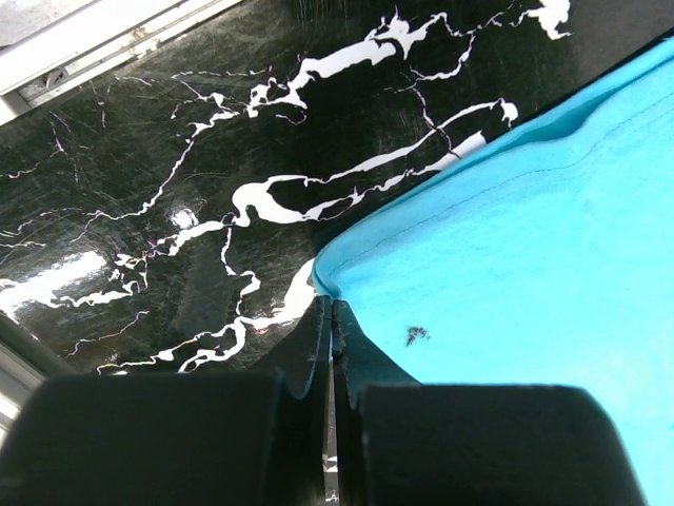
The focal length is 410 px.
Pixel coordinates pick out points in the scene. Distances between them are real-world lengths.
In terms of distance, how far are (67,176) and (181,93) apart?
0.169 feet

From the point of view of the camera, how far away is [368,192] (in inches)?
5.94

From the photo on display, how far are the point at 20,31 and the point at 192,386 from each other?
0.185m

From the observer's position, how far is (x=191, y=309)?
176mm

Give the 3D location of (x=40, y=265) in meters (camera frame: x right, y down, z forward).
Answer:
(-0.117, 0.003, 0.159)

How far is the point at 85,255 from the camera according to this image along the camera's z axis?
0.158 m

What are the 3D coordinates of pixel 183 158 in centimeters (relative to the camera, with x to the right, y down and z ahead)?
(-5.3, -3.3, 13.9)

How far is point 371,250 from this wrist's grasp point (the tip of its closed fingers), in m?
0.031

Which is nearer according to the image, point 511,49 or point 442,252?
point 511,49

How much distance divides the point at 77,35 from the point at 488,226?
0.523 feet

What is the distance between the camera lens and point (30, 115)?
0.421 feet

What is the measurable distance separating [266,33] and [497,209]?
0.334ft

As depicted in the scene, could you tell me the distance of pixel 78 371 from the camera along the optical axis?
7.58 inches

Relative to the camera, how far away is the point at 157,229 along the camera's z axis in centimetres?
15.4

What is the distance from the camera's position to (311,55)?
0.408 feet

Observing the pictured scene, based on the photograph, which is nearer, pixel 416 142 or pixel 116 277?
pixel 416 142

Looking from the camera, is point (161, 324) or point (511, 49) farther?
point (161, 324)

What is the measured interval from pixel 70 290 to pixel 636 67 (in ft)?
0.730

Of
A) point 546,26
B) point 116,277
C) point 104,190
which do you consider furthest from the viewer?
point 116,277

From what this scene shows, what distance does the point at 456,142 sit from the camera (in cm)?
14.2

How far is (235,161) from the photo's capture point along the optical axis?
0.464 ft

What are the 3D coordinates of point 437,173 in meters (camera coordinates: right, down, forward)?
(0.036, -0.030, 0.148)

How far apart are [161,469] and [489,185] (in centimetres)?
14.6

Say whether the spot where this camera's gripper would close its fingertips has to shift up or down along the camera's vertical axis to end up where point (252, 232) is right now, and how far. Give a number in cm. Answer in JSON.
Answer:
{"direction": "up", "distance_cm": 2.9}

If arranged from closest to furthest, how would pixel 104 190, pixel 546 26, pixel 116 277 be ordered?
1. pixel 546 26
2. pixel 104 190
3. pixel 116 277

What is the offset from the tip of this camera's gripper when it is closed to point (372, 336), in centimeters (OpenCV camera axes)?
(1.7, 1.8, 4.1)

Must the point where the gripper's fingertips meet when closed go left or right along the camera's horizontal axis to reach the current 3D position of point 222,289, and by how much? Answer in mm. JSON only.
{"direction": "left", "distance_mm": 46}
